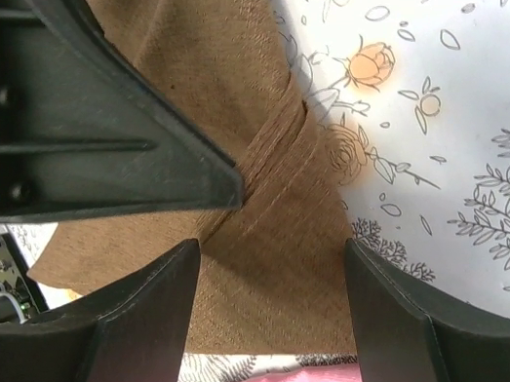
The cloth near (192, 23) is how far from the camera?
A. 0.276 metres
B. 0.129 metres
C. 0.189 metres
C.
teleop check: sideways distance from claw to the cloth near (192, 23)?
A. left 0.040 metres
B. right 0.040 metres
A.
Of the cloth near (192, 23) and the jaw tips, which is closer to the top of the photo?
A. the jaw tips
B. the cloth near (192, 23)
B.
